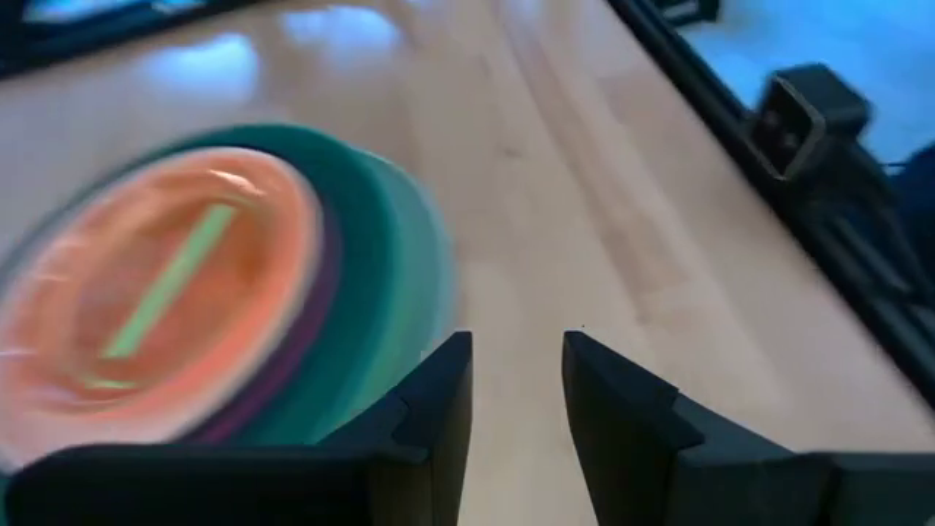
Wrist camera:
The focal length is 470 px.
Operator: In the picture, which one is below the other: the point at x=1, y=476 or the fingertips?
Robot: the point at x=1, y=476
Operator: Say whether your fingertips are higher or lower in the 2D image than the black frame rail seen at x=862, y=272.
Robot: lower
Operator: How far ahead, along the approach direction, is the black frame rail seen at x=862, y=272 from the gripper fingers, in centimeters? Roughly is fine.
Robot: 12
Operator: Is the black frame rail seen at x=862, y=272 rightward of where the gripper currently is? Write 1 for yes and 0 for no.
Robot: 1
